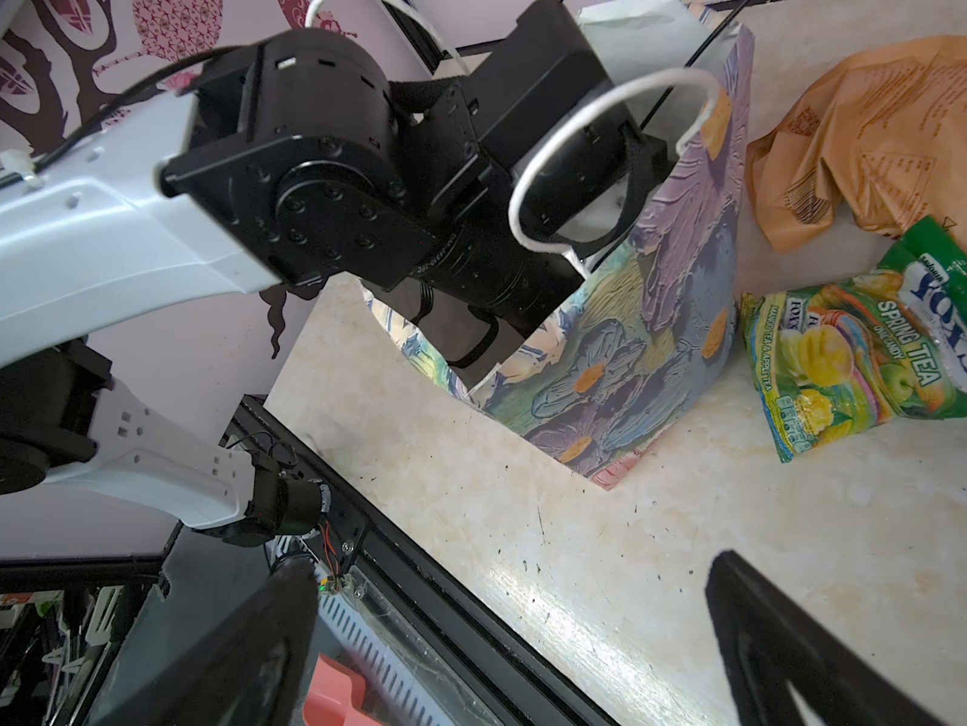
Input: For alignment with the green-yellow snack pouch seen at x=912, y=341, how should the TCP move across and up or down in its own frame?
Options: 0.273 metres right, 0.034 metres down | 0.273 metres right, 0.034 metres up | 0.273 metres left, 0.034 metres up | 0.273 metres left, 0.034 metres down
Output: 0.273 metres right, 0.034 metres down
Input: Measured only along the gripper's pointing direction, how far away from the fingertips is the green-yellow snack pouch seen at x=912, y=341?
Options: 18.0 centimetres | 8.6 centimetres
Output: 18.0 centimetres
